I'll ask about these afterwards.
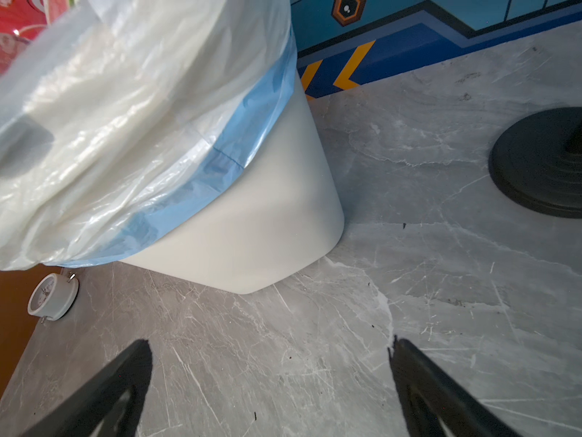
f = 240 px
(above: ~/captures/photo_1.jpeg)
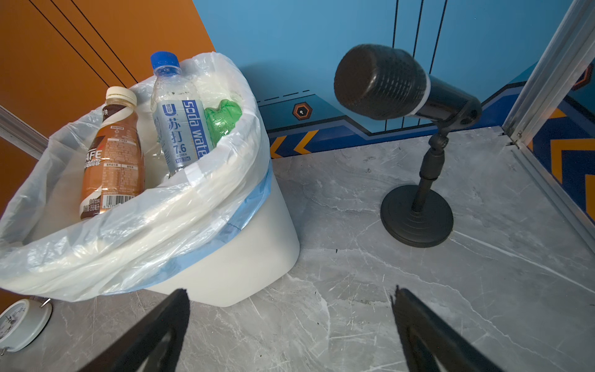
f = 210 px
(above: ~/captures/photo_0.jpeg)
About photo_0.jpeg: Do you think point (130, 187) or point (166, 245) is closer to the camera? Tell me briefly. Closer: point (166, 245)
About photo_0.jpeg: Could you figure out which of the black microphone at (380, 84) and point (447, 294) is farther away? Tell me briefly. It would be point (447, 294).
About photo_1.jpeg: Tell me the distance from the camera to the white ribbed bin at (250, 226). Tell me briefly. Depth: 0.195 m.
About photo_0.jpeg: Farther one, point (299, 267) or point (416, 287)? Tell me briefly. Point (299, 267) is further.
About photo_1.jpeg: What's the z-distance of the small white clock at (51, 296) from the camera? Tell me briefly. Looks like 0.458 m.
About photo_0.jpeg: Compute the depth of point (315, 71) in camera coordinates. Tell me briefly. About 0.417 m.
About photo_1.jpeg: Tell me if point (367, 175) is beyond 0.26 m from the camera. Yes.
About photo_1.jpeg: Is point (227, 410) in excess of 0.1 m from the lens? Yes.
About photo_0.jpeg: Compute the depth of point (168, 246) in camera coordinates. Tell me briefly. It's 0.174 m away.
